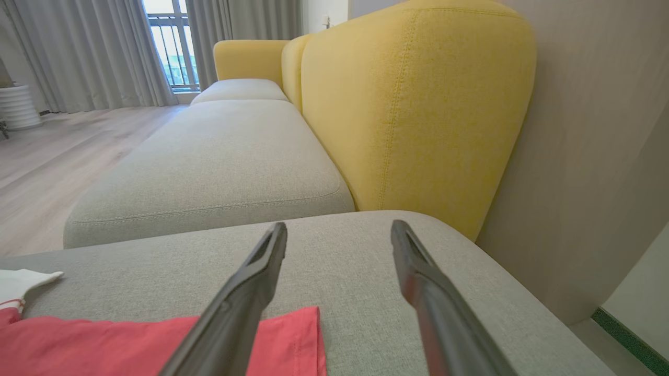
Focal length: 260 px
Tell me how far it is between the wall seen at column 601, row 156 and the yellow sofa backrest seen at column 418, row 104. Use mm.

304 mm.

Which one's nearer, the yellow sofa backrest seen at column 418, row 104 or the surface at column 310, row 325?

The surface at column 310, row 325.

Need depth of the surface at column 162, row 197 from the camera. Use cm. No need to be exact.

47 cm.

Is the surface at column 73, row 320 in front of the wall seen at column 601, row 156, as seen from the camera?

Yes.

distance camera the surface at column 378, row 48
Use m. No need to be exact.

0.44 m.

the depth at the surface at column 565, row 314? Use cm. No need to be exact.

57 cm.

